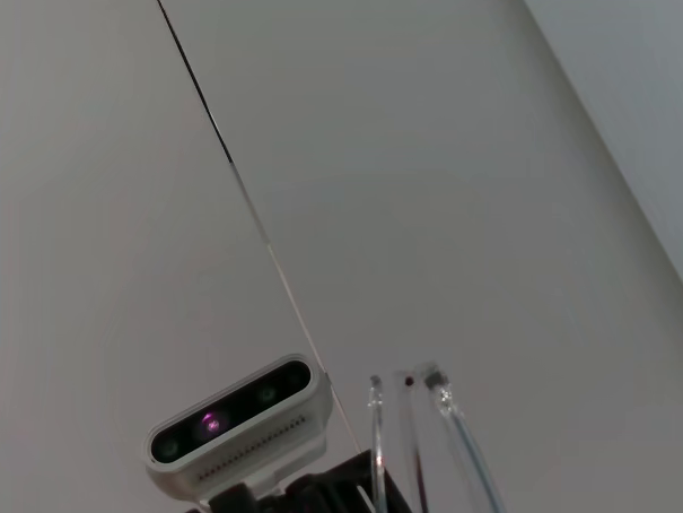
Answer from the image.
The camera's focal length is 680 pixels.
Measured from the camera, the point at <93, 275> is 24.7 inches away.
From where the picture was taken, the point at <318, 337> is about 24.4 inches away.
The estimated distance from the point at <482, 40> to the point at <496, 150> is 4.4 inches.
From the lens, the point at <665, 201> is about 23.9 inches away.
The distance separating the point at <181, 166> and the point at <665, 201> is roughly 17.3 inches.
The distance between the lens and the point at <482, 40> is 26.4 inches.
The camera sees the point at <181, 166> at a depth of 25.4 inches.
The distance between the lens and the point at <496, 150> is 25.7 inches.
